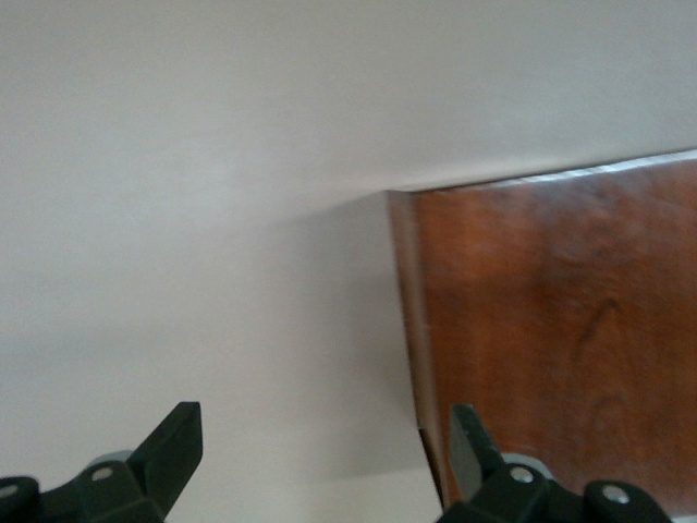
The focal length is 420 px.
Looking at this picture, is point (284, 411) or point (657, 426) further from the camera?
point (284, 411)

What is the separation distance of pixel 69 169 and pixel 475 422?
0.592 m

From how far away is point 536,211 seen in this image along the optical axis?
1.117ft

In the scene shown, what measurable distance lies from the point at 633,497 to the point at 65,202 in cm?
63.8

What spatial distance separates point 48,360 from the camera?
0.582m

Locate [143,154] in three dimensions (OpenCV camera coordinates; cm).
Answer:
(-26.5, -14.2, 53.2)

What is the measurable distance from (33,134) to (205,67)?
0.235m

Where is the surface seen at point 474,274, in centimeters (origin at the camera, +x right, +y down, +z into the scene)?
(10.1, 0.6, 35.0)

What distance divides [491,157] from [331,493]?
52.8cm

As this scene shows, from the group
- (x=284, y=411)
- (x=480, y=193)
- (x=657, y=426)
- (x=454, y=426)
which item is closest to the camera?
(x=454, y=426)

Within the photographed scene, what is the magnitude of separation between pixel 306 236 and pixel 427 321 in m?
0.248

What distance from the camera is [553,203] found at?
33.9 cm

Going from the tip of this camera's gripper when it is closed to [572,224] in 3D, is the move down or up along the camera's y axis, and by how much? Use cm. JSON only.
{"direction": "up", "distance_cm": 9.6}

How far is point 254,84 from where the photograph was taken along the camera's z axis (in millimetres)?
519

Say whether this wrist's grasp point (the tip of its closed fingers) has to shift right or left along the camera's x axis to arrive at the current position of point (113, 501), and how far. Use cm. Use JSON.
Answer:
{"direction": "left", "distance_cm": 4.2}

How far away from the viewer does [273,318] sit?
1.884 ft

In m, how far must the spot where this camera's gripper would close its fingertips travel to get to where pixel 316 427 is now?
0.474

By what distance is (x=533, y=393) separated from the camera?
1.217ft

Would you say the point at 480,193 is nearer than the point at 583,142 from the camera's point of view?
Yes

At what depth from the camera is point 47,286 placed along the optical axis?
562 mm

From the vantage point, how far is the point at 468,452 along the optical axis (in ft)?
0.410

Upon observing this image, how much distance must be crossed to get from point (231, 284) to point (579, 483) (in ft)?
1.475

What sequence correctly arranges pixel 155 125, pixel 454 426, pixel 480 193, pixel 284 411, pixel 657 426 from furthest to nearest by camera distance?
pixel 284 411 > pixel 155 125 > pixel 657 426 > pixel 480 193 > pixel 454 426

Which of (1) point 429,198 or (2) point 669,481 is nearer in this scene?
(1) point 429,198

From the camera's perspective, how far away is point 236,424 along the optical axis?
603 millimetres

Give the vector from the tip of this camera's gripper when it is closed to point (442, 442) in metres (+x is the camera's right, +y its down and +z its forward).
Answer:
(0.092, 0.097, 0.215)

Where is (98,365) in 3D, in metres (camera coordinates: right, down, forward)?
(-0.353, 0.139, 0.584)
